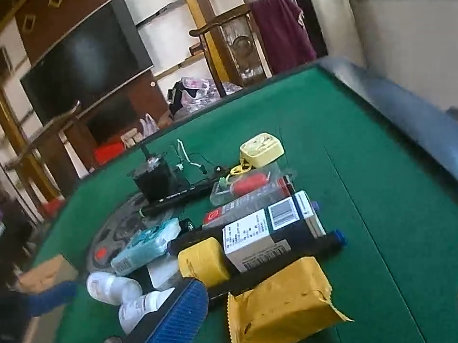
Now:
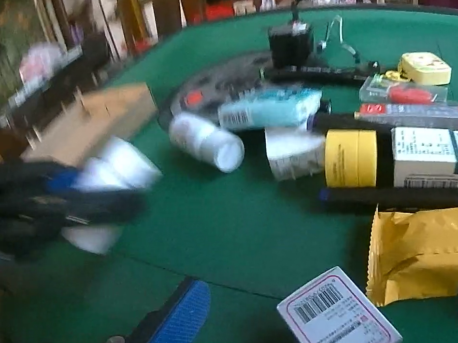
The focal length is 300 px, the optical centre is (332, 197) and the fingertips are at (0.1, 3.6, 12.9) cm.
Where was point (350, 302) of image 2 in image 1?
out of view
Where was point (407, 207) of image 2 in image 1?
[253, 285]
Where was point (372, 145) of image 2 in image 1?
[209, 250]
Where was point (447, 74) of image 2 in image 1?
[277, 146]
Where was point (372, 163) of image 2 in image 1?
[215, 264]
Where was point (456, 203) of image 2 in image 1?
[283, 266]
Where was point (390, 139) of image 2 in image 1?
[222, 239]
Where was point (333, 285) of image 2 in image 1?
out of view
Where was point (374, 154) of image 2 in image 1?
[213, 256]
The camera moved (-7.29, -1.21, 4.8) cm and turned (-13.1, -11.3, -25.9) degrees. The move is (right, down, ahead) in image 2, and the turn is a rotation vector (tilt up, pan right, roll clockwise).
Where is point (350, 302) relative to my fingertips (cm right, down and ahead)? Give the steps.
In image 1: out of view, so can't triangulate
Estimated depth: about 11.4 cm
Right of the camera: about 0.8 cm
Down from the camera: about 4.2 cm
From the fingertips = (right, down, depth) - fingertips = (0.8, 4.2, 11.4) - (0.1, 3.6, 12.9) = (0.7, 0.6, -1.5) cm
Would the fingertips close on that exact spot? yes
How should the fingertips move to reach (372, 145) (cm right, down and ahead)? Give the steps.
In image 1: (209, 250)
Lens distortion: too large to triangulate
Estimated depth: about 17.8 cm
Right of the camera: about 2.5 cm
Down from the camera: about -3.2 cm
From the fingertips = (right, down, depth) - fingertips = (2.5, -3.2, 17.8) - (0.1, 3.6, 12.9) = (2.4, -6.8, 4.9) cm
Would the fingertips close on that exact spot? no
